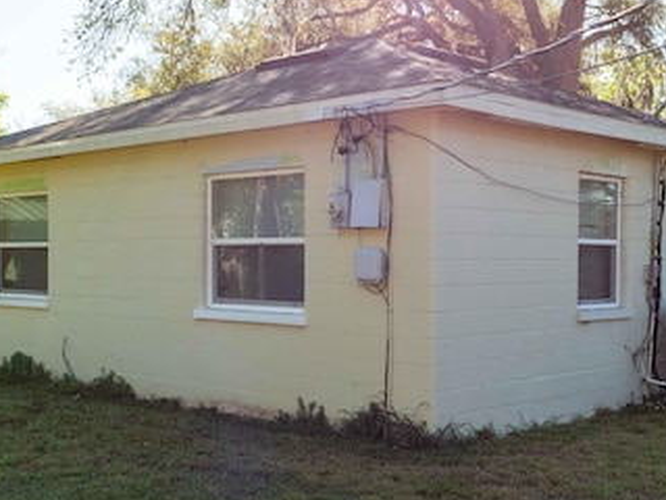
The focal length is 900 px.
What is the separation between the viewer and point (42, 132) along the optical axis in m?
11.0

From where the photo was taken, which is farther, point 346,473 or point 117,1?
point 117,1

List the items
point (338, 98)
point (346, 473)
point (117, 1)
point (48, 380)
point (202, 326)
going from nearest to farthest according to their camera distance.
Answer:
point (346, 473) → point (338, 98) → point (202, 326) → point (48, 380) → point (117, 1)

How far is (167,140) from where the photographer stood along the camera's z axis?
8.22 m

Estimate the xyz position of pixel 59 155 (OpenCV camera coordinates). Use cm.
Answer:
(-285, -98, 930)

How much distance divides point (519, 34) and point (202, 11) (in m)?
6.53

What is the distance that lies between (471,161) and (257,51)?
11995mm

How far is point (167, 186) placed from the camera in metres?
8.55

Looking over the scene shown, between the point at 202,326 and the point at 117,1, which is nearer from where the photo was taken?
the point at 202,326

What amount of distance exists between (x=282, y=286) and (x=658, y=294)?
3716mm

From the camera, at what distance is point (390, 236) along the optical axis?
6872 mm

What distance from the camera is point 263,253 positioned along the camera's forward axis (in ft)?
25.6

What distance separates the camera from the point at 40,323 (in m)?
9.93

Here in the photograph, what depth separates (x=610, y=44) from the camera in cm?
1897

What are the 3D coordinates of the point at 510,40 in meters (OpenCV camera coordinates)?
(3.55, -4.17, 18.77)

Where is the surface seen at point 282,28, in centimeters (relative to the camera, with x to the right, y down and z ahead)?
(-101, -426, 1778)

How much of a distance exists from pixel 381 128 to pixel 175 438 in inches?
111

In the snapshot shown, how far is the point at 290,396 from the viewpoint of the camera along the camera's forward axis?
24.6 ft

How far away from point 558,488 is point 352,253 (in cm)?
247

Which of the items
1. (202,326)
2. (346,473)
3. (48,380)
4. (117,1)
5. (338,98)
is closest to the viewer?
(346,473)

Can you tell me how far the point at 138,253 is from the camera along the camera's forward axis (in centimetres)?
882

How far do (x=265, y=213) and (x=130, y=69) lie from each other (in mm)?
15659
